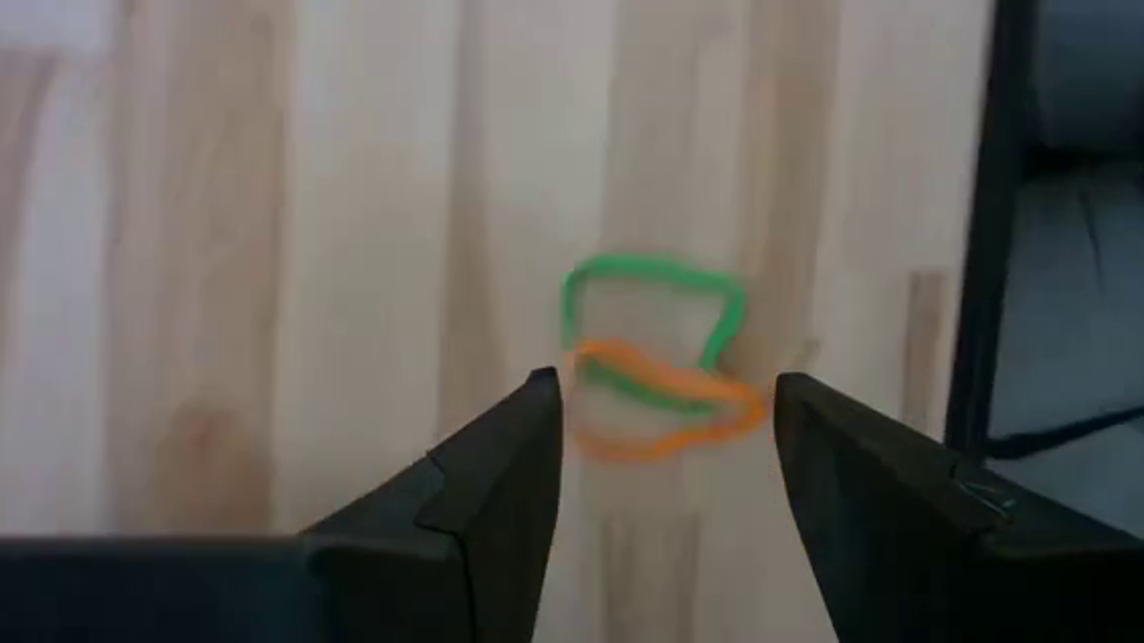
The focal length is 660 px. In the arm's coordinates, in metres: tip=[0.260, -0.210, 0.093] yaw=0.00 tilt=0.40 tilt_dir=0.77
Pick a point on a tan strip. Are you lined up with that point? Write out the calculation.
Tan strip: at (7, 75)
Where the gripper would land: (553, 325)
Error right in the picture ~ -0.137 m
Error up in the picture ~ 0.068 m
Picture right, in the arm's axes = (cos(yaw), sin(yaw)) = (cos(0.00), sin(0.00)) = (1.000, 0.000)
Picture up, in the arm's axes = (-sin(yaw), cos(yaw)) = (0.000, 1.000)
Move = error right * picture right + error up * picture up = -0.137 * (1.000, 0.000) + 0.068 * (0.000, 1.000) = (-0.137, 0.068) m
New position = tip + move = (0.260, -0.210) + (-0.137, 0.068) = (0.123, -0.142) m
Length of the move = sqrt((-0.137)**2 + 0.068**2) = 0.153 m
Lined up (within 0.02 m)? 0.153 >= 0.02, so no
